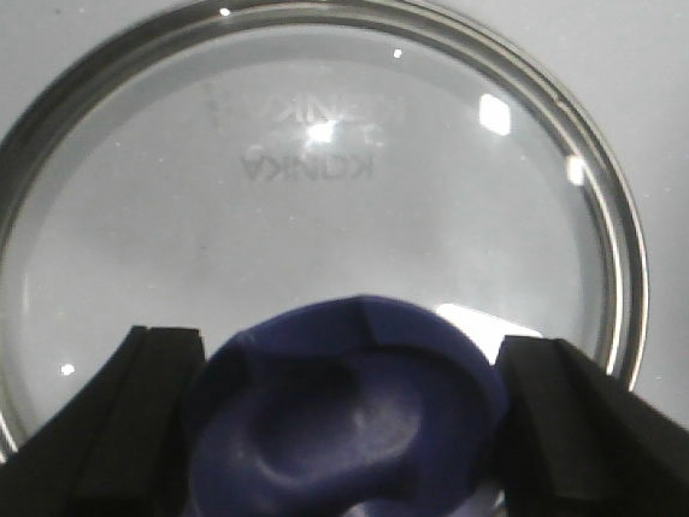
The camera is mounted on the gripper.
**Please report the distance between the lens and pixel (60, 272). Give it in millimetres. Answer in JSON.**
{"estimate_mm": 155}

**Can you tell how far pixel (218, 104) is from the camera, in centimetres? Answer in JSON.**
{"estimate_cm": 14.7}

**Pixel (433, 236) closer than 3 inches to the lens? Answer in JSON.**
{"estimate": false}

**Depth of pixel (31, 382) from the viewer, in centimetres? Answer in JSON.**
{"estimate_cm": 16.0}

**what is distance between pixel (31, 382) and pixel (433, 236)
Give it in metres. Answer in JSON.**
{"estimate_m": 0.114}

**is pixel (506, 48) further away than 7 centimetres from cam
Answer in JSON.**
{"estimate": true}

